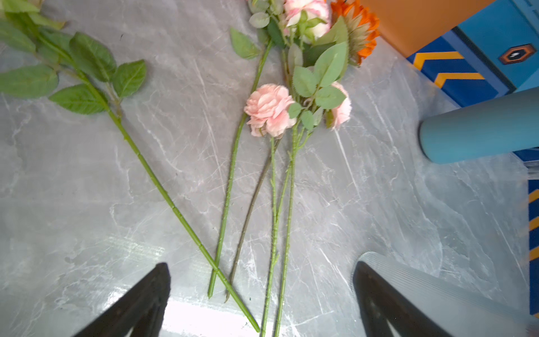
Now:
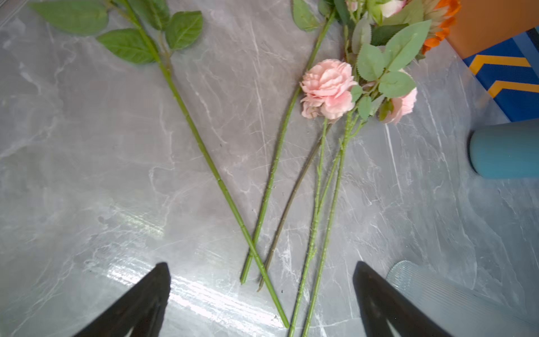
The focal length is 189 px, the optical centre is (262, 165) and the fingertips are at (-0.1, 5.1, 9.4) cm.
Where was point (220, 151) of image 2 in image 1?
[176, 180]
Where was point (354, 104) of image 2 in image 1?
[296, 119]
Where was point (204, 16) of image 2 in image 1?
[149, 62]
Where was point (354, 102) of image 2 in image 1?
[295, 118]
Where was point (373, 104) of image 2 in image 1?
[315, 116]
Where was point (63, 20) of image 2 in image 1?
[16, 87]
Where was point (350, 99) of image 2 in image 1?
[288, 117]
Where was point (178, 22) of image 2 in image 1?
[123, 73]
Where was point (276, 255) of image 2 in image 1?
[241, 266]
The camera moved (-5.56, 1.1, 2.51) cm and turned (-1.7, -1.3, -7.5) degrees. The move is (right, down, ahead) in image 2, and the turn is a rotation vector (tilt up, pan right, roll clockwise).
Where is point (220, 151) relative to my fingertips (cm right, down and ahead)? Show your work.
Same point in image 1: (176, 180)
Lens distortion: small
Without the rotation = (176, 180) rotated by (1.7, 1.3, 7.5) degrees = (180, 163)
Shift in x = 180 − 220 = -40 px
Pixels from centre = 180 − 262 = -82 px
Depth = (focal length × move right − pixels from centre × move ahead) ÷ shift = (189 × (-5.56) − (-82) × 2.51) ÷ (-40) = (-1050.84 − (-205.82)) ÷ (-40) = -845.02 ÷ (-40) = 21.1 cm
Right of the camera ≈ -4.8 cm
Down from the camera ≈ -1.4 cm
Offset = (right, down, depth) − fingertips = (-4.8, -1.4, 21.1) − (-0.1, 5.1, 9.4) = (-4.7, -6.5, 11.7) cm
If I closed now, would that point be between the fingertips? no
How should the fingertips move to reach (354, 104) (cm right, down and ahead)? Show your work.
Same point in image 1: (296, 119)
Lens distortion: small
Without the rotation = (296, 119) rotated by (1.7, 1.3, 7.5) degrees = (307, 118)
Shift in x = 307 − 354 = -47 px
Pixels from centre = 307 − 262 = 45 px
Depth = (focal length × move right − pixels from centre × move ahead) ÷ shift = (189 × (-5.56) − 45 × 2.51) ÷ (-47) = (-1050.84 − 112.95) ÷ (-47) = -1163.79 ÷ (-47) = 24.8 cm
Right of the camera ≈ 12.1 cm
Down from the camera ≈ -7.5 cm
Offset = (right, down, depth) − fingertips = (12.1, -7.5, 24.8) − (-0.1, 5.1, 9.4) = (12.2, -12.6, 15.4) cm
If I closed now, would that point be between the fingertips? no
